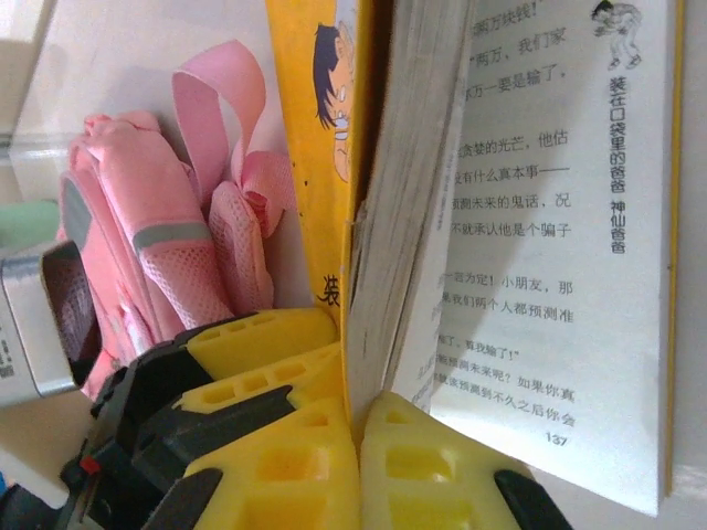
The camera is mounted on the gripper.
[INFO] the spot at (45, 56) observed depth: 46 cm.
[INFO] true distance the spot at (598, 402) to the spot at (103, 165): 25 cm.
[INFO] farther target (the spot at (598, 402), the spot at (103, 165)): The spot at (103, 165).
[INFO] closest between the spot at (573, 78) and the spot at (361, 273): The spot at (361, 273).
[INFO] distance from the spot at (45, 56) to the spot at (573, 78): 54 cm.
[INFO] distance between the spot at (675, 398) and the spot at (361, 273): 11 cm.
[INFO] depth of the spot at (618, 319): 13 cm.
